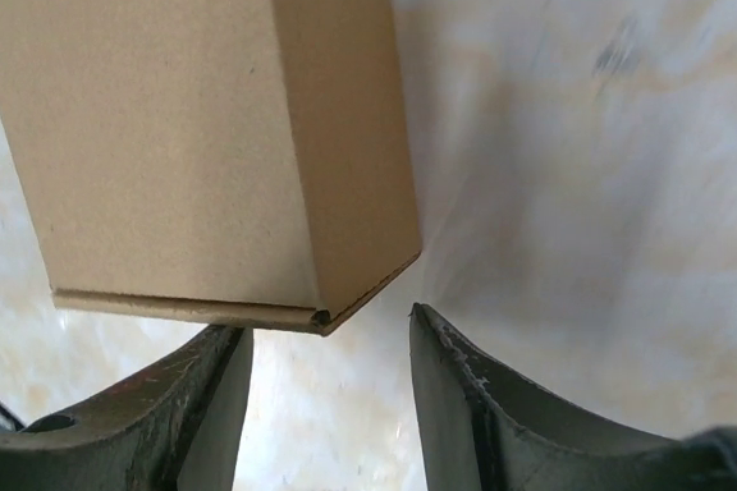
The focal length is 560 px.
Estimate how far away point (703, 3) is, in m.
0.104
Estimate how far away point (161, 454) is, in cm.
7.1
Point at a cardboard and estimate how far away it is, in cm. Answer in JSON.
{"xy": [188, 50], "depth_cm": 10.1}
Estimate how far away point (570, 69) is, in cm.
11.9
